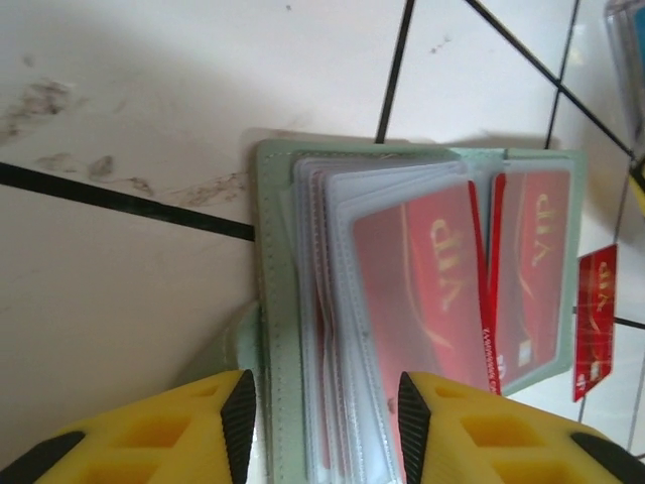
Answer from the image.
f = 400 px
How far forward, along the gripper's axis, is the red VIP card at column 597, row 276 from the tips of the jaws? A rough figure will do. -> ~13 centimetres
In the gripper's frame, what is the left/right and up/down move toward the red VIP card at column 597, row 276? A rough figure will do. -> 16 centimetres right, 5 centimetres down
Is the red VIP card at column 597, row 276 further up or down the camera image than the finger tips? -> up
